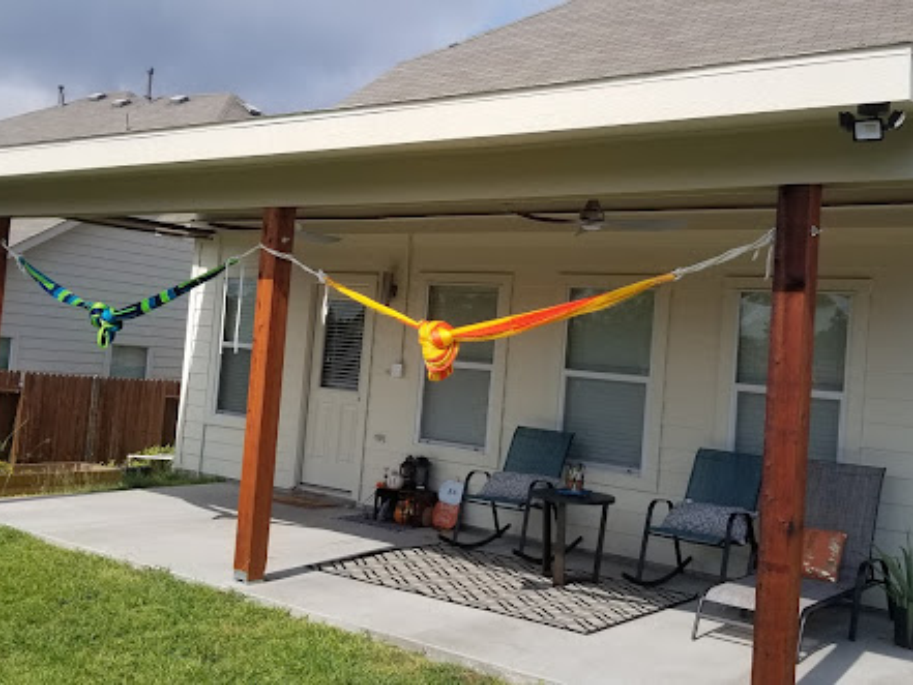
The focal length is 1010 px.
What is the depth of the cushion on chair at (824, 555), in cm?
568.6
